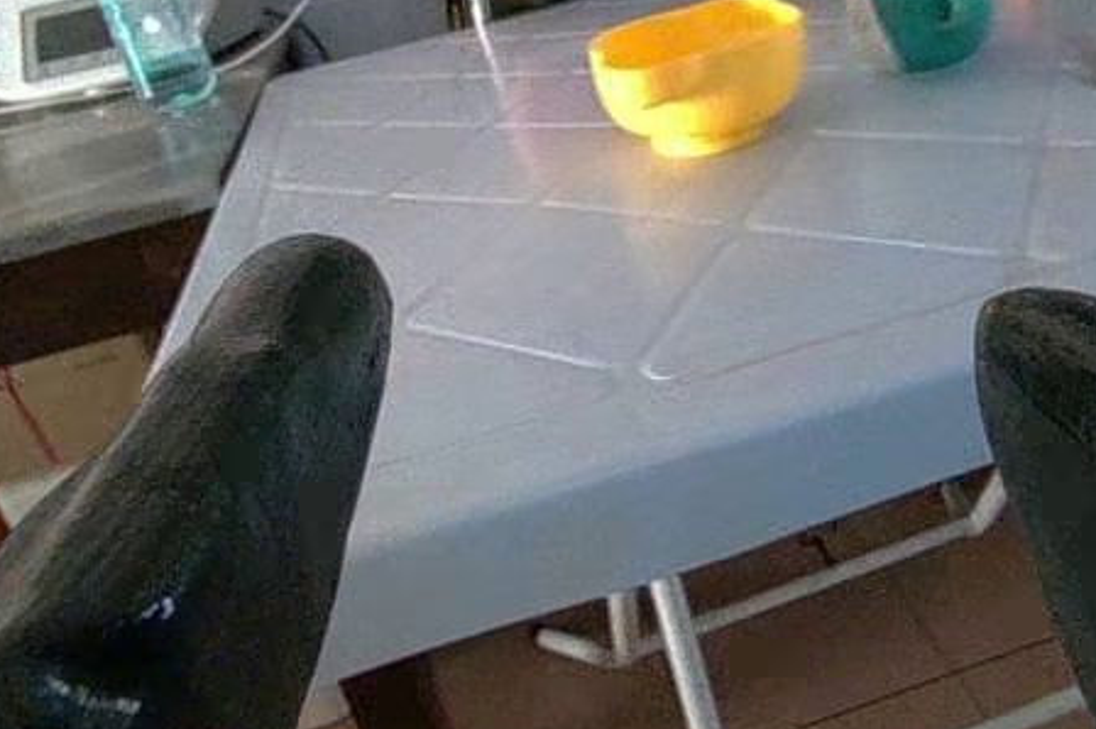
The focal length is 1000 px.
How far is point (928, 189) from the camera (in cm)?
38.3
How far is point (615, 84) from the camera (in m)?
0.425
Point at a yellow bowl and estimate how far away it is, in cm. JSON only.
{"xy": [696, 77], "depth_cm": 42.0}
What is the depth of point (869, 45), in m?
0.520
